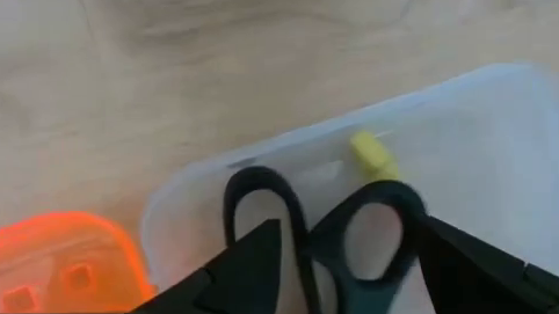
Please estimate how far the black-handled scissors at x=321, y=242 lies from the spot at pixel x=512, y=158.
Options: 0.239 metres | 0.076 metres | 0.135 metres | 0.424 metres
0.076 metres
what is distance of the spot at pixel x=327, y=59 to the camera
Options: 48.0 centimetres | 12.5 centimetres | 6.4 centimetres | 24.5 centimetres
12.5 centimetres
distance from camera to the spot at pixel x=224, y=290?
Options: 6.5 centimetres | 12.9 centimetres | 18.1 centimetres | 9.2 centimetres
6.5 centimetres
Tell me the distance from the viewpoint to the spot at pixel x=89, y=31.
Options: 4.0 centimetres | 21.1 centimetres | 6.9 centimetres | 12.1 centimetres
12.1 centimetres
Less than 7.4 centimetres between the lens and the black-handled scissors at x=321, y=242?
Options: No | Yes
No
